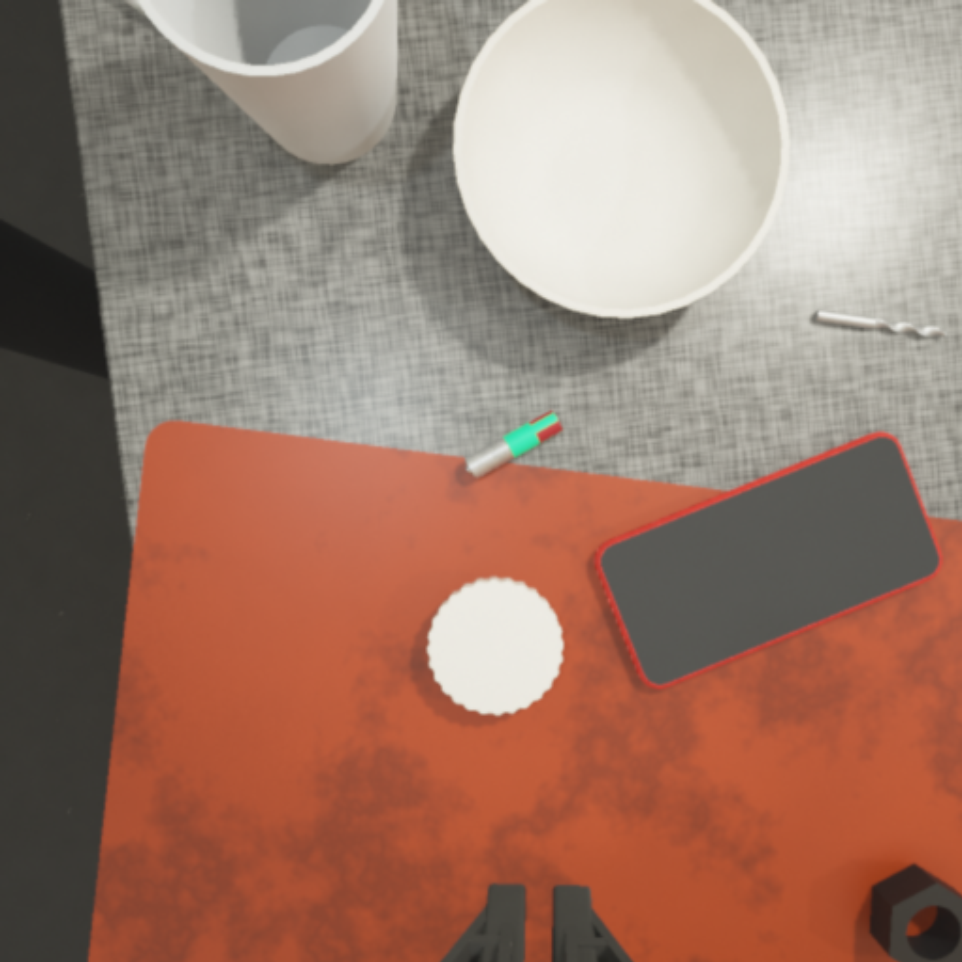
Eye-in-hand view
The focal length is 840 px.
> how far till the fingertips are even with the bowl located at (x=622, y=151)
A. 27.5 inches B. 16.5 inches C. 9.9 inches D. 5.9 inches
C
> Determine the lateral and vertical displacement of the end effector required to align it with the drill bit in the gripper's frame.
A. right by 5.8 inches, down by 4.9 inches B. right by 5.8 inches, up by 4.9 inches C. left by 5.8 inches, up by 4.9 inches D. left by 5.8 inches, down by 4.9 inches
B
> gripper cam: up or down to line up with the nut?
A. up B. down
B
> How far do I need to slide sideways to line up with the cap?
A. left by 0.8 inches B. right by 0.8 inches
A
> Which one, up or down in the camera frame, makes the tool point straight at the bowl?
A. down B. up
B
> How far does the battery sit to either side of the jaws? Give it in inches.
Left by 0.5 inches.
